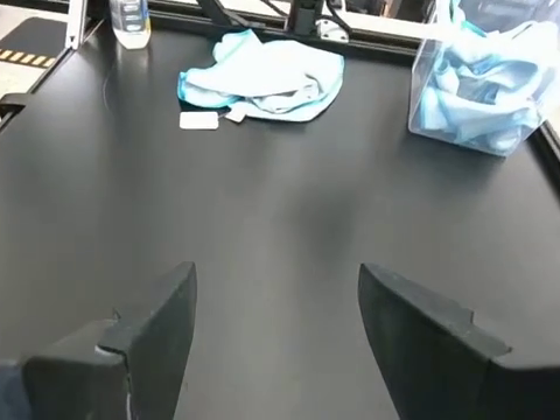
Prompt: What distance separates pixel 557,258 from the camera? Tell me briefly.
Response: Pixel 557,258 is at a depth of 45.5 cm.

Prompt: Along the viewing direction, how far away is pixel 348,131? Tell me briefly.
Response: Pixel 348,131 sits 55.0 cm from the camera.

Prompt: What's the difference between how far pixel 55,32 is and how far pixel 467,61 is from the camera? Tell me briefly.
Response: Pixel 55,32 sits deeper in the scene than pixel 467,61, by 173.8 cm.

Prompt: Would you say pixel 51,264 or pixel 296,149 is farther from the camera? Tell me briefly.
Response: Between pixel 51,264 and pixel 296,149, the greater distance from the camera belongs to pixel 296,149.

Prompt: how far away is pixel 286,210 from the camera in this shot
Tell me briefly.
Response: In camera coordinates, pixel 286,210 has a depth of 43.4 cm.

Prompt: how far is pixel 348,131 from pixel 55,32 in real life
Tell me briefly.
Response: The real-world distance between pixel 55,32 and pixel 348,131 is approximately 244.3 cm.

